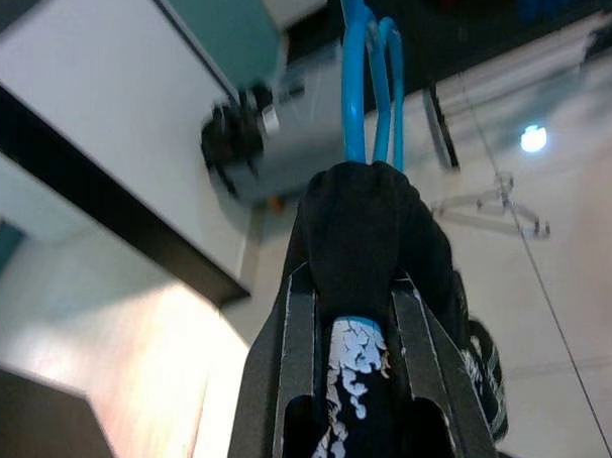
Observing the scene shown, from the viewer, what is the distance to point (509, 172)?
1.18 meters

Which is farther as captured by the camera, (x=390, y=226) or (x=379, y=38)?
(x=379, y=38)

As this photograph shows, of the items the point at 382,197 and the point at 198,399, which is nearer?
the point at 382,197

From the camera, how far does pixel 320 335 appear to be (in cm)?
7.6

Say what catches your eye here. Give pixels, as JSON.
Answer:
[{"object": "blue wire", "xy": [358, 77]}]

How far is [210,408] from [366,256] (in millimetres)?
1229

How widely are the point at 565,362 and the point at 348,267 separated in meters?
0.97

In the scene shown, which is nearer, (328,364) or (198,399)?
(328,364)

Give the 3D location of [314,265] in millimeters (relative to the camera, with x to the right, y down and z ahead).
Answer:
(2, 8, 86)

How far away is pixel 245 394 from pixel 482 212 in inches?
47.04

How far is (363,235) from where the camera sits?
0.09 meters

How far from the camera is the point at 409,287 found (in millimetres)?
84

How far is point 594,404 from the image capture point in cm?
79.4

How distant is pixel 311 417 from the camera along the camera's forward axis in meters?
0.07

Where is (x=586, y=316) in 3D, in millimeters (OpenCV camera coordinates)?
(610, 191, 875)

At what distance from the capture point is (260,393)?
68 mm

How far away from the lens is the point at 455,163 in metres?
1.27
